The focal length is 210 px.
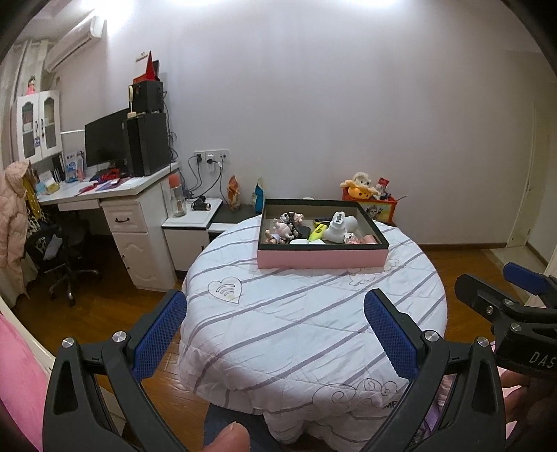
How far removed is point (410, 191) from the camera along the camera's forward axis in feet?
4.603

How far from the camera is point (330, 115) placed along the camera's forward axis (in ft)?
3.942

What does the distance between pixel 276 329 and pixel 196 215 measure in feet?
3.616

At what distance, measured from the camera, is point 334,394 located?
212mm

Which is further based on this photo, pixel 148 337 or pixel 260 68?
pixel 260 68

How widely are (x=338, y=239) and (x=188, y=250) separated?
103.0 centimetres

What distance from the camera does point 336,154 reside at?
1324mm

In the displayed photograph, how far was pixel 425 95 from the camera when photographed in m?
1.028

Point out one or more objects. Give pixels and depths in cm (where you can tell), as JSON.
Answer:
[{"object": "round table", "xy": [313, 330], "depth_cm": 30.3}, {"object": "white plug adapter", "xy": [336, 231], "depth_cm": 49.6}, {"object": "white desk", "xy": [115, 205], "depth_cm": 93.6}, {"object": "office chair", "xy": [66, 257]}]

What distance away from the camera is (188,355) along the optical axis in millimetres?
311

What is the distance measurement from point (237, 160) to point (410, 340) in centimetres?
143.0

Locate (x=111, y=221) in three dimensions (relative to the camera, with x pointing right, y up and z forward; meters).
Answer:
(-0.929, 0.042, 0.980)

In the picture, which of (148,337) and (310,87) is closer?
(148,337)

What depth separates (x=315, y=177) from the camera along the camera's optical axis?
1411 mm

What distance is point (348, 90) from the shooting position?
1103mm

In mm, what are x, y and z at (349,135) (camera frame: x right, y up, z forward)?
(502, 616, 1253)

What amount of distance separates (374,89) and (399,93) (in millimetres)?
201

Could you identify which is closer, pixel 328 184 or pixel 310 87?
pixel 310 87
